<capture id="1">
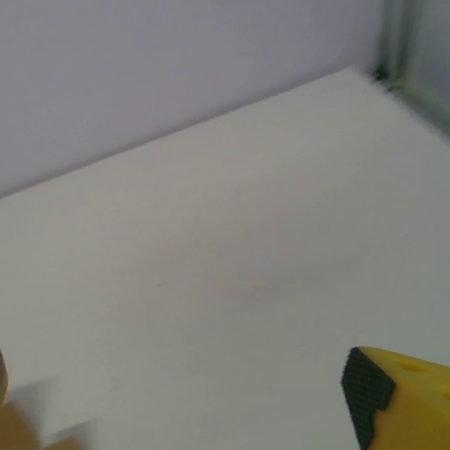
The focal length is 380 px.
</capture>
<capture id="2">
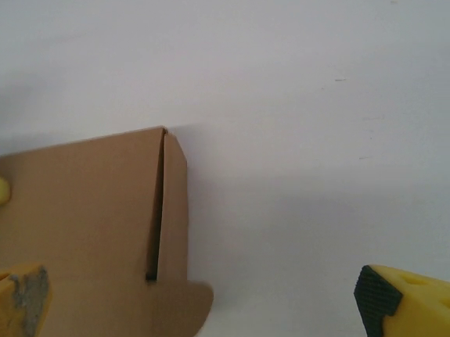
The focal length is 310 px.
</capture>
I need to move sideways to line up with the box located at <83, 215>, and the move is 0.08 meters left.
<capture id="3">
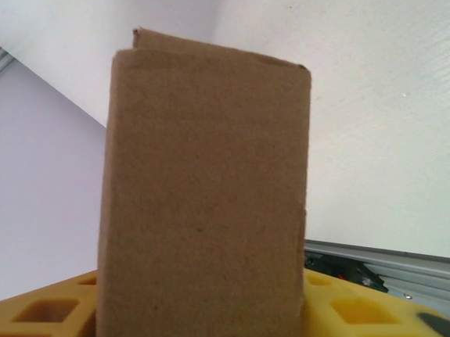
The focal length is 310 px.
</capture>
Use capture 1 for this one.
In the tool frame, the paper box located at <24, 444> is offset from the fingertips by 0.12 meters left, 0.21 meters down and 0.12 meters forward.
